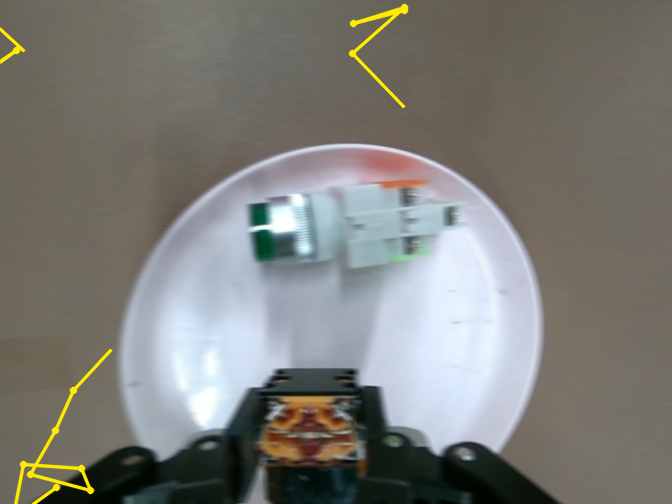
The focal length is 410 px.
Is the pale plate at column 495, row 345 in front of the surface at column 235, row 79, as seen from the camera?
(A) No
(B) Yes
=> A
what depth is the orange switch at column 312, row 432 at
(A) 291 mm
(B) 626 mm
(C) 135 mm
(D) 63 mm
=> C
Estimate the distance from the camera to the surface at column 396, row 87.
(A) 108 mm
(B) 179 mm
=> B
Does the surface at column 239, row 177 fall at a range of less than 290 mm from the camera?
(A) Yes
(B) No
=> A
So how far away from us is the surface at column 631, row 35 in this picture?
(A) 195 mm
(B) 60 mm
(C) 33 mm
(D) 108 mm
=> A
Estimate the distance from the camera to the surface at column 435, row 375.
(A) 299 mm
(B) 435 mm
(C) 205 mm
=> C
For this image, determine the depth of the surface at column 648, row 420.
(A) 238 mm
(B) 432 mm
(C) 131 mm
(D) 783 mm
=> A
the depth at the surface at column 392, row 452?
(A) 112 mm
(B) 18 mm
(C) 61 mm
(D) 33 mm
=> A
